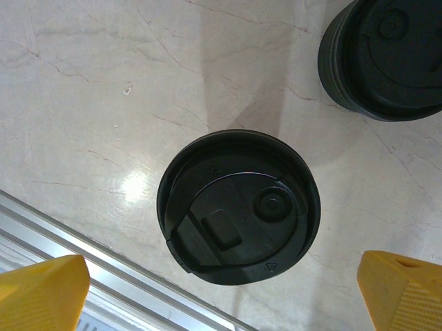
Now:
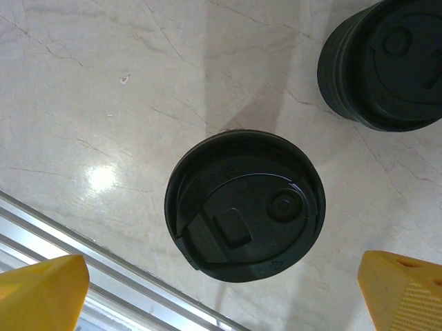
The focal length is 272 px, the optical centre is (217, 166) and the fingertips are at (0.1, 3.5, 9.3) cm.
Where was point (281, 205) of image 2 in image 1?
[269, 204]
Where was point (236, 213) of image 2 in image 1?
[224, 214]
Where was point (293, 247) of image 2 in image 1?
[287, 248]
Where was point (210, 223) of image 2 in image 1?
[199, 225]
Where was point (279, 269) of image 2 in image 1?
[274, 271]
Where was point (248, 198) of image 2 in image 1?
[234, 198]
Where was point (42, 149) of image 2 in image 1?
[58, 163]
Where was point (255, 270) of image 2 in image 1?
[249, 272]
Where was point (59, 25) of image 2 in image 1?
[65, 46]
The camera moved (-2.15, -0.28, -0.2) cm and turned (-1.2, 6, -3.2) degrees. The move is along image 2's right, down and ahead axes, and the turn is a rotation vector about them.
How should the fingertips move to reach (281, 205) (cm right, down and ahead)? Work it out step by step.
Same point in image 1: (269, 204)
Lens distortion: small
Corrected for the turn = (269, 204) rotated by (1.2, -6, 3.2) degrees = (238, 200)
Shift in x = 238 - 281 = -43 px
Pixels from centre = 238 - 217 = 21 px
Depth = (focal length · move right - pixels from centre · move ahead) / shift = (272 · (-2.15) - 21 · (-0.2)) / (-43) = (-584.8 - (-4.2)) / (-43) = -580.6 / (-43) = 13.5 cm
Right of the camera = (x - centre x) · depth / focal length = (281 - 217) · 13.5 / 272 = 3.2 cm
Down from the camera = (y - centre y) · depth / focal length = (205 - 166) · 13.5 / 272 = 1.9 cm
From the fingertips = (right, down, depth) - fingertips = (3.2, 1.9, 13.5) - (0.1, 3.5, 9.3) = (3.1, -1.6, 4.2) cm
Between the fingers? no
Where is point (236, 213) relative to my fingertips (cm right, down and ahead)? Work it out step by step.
Same point in image 1: (224, 214)
Lens distortion: small
Corrected for the turn = (224, 214) rotated by (1.2, -6, 3.2) degrees = (193, 208)
Shift in x = 193 - 236 = -43 px
Pixels from centre = 193 - 217 = -24 px
Depth = (focal length · move right - pixels from centre · move ahead) / shift = (272 · (-2.15) - (-24) · (-0.2)) / (-43) = (-584.8 - 4.8) / (-43) = -589.6 / (-43) = 13.7 cm
Right of the camera = (x - centre x) · depth / focal length = (236 - 217) · 13.7 / 272 = 1.0 cm
Down from the camera = (y - centre y) · depth / focal length = (213 - 166) · 13.7 / 272 = 2.4 cm
From the fingertips = (right, down, depth) - fingertips = (1.0, 2.4, 13.7) - (0.1, 3.5, 9.3) = (0.9, -1.1, 4.4) cm
Between the fingers? no
